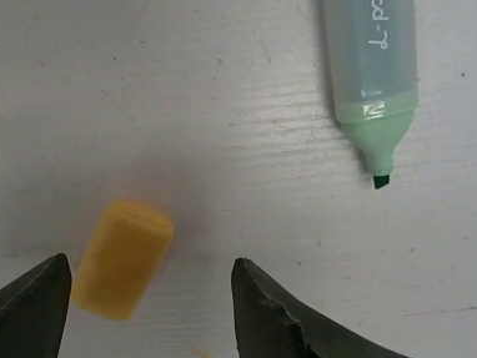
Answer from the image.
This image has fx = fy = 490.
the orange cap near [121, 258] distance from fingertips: 14mm
